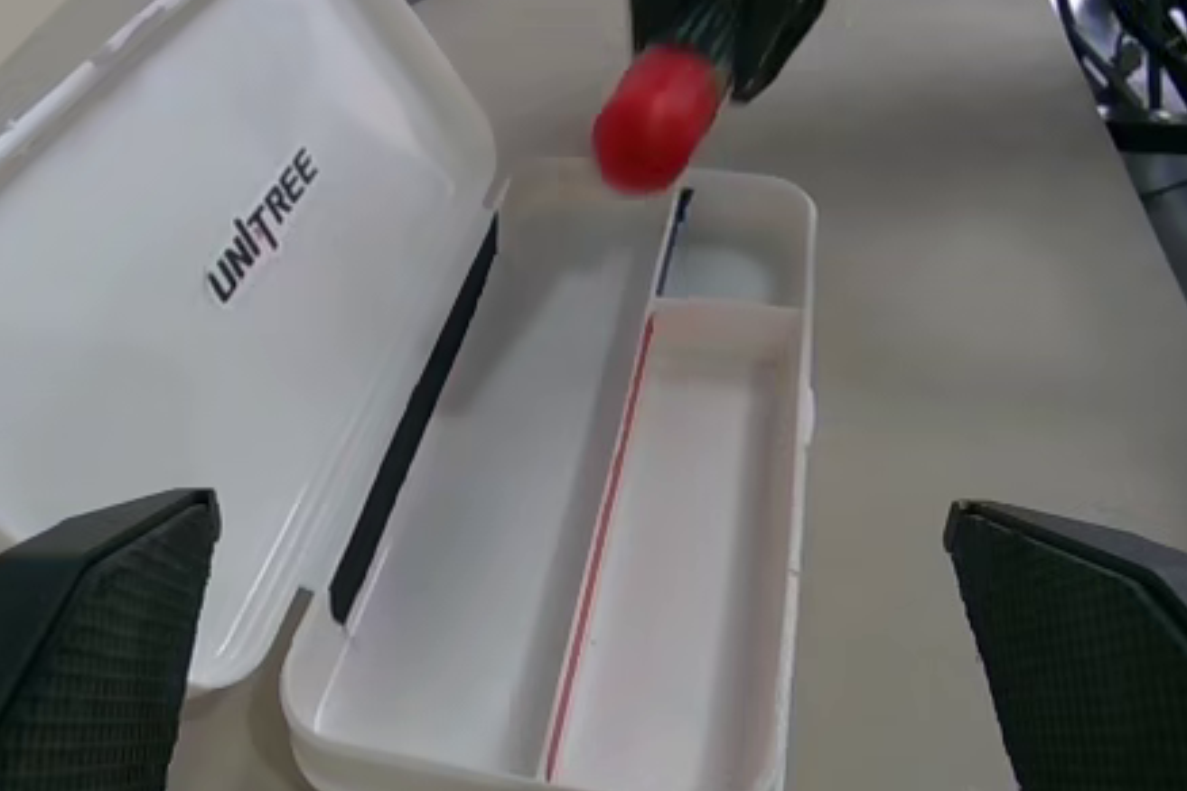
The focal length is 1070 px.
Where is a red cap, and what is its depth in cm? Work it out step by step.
Pixel: (651, 128)
Endpoints: (614, 94), (697, 146)
Apparent size = √((697 − 614)² + (146 − 94)²) = 98 px
Actual size ≈ 2.0 cm
Distance = focal length × actual size / apparent size = 1070 × 2.0 / 98 = 21.8 cm
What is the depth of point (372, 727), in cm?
20.1
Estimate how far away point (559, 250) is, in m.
0.30
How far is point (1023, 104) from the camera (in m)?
0.35
